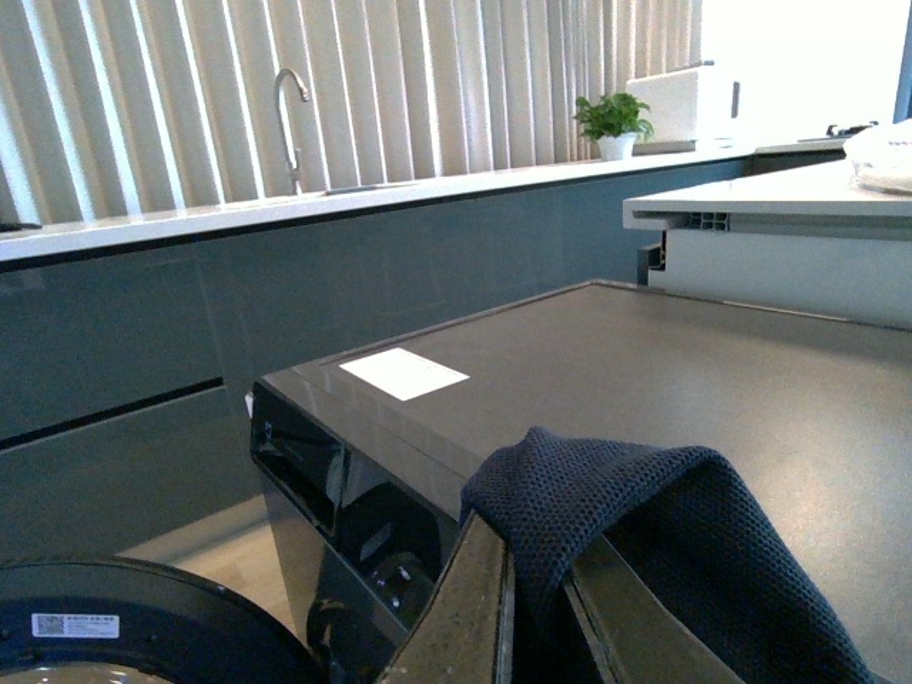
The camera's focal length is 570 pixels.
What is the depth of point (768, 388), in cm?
44.8
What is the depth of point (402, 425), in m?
0.436
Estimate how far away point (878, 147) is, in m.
0.658
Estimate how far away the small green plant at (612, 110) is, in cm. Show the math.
True span ≈ 16.0 cm
Opposite edges: (611, 96), (614, 136)
Span in the image = √((614 − 611)² + (136 − 96)²) = 40 px
Distance = focal length × true span ÷ span in the image = 570 × 16.0 ÷ 40 = 228.0 cm
